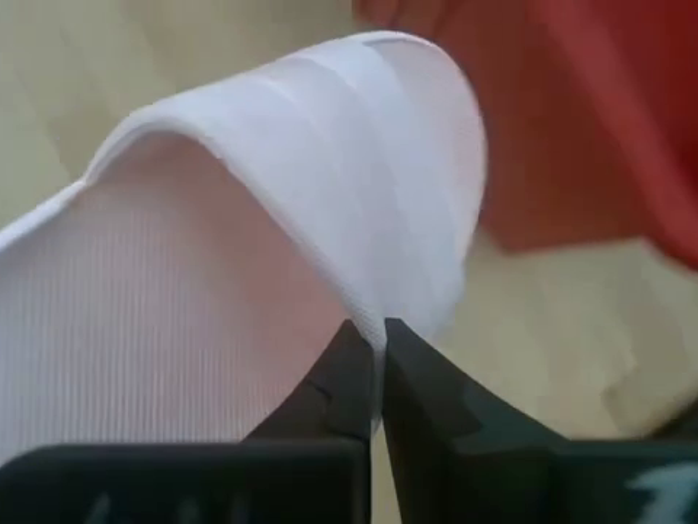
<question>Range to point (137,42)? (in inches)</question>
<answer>13.5 in</answer>
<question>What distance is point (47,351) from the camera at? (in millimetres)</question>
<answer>121 mm</answer>
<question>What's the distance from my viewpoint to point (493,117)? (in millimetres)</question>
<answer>279 mm</answer>
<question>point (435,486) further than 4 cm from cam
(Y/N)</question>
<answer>Y</answer>
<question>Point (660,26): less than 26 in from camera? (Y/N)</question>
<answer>Y</answer>
